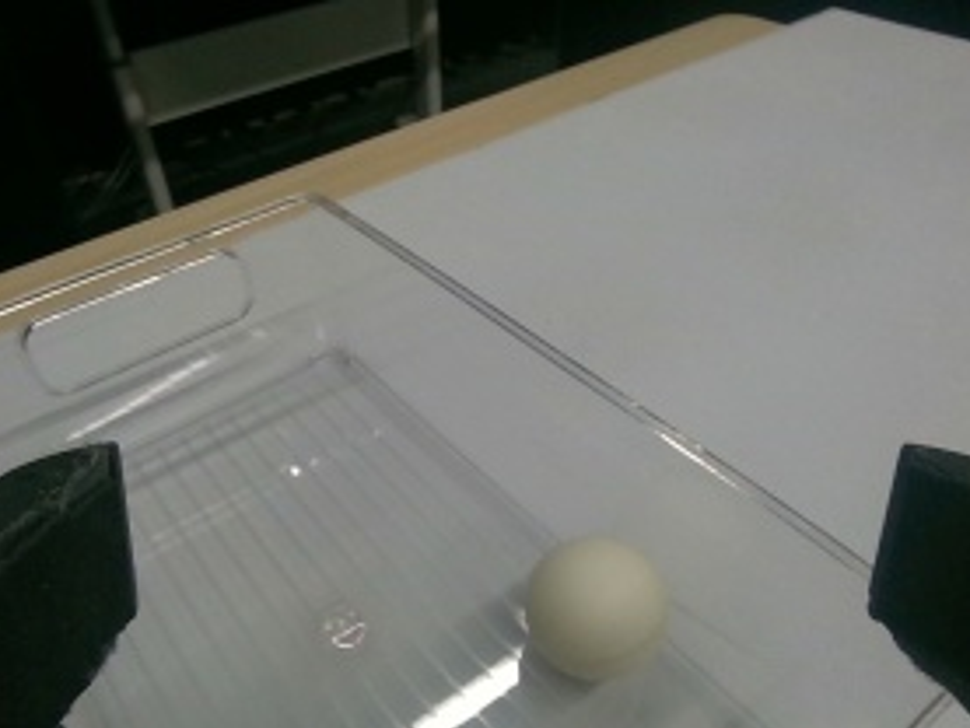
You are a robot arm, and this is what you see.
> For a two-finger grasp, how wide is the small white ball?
4.0 cm
